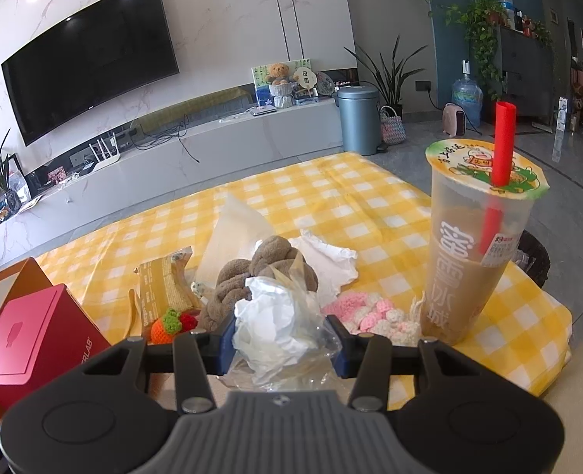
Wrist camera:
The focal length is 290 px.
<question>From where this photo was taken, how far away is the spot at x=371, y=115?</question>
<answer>55.1 in</answer>
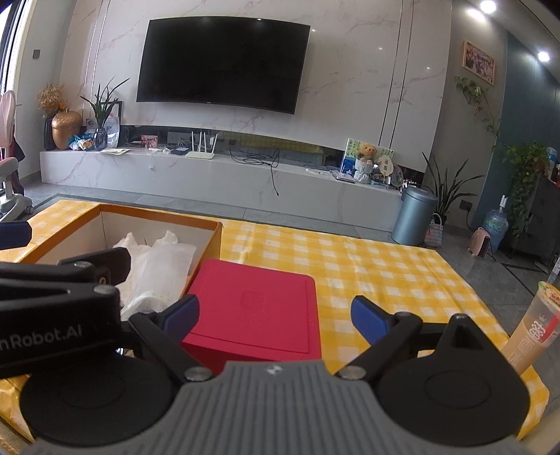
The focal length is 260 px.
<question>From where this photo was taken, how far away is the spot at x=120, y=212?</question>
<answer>13.0 in</answer>
